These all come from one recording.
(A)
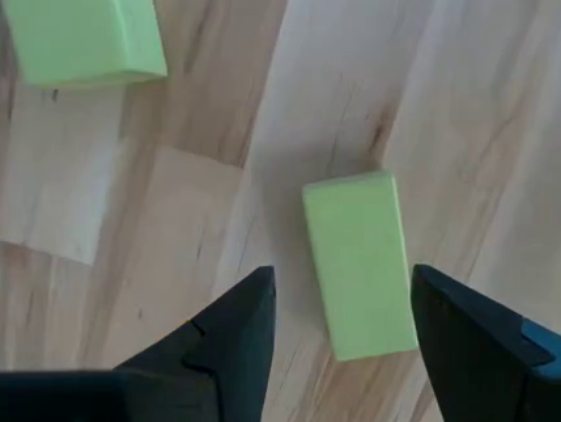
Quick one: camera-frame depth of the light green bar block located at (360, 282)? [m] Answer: 0.138 metres
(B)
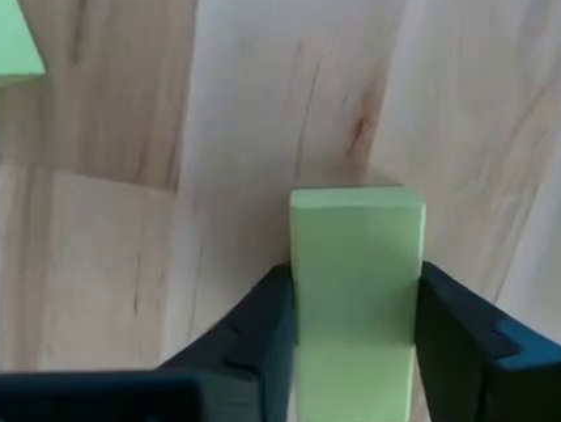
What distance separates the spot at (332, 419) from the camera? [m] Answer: 0.105 metres
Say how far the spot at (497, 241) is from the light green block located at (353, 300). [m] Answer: 0.042 metres
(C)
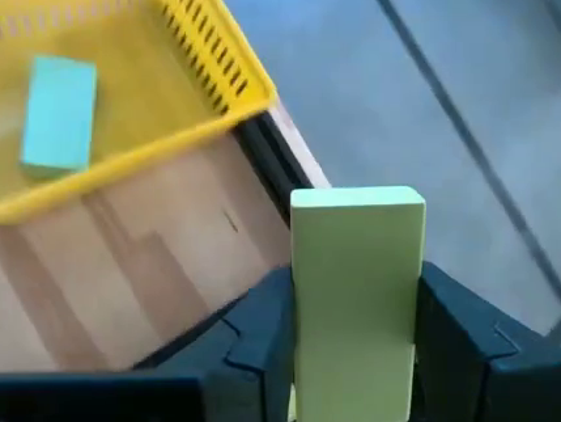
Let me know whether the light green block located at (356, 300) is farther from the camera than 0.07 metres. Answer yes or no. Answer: Yes
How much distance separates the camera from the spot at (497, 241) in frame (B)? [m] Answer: 0.106 metres
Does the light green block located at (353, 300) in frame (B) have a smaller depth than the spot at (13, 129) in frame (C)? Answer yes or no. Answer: Yes
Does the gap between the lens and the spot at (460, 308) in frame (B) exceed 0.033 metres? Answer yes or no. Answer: Yes
